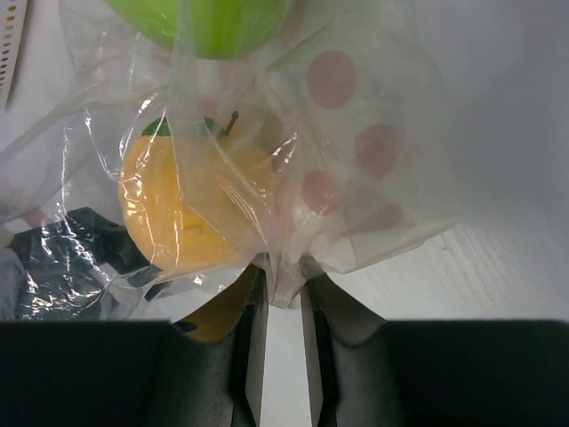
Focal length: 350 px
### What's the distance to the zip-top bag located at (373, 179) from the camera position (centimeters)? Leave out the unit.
16

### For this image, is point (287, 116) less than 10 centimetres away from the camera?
no

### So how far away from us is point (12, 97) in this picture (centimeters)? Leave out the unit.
39

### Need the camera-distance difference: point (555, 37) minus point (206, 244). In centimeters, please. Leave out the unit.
-5

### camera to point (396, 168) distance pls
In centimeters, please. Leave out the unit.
16

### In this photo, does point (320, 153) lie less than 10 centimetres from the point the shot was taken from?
no

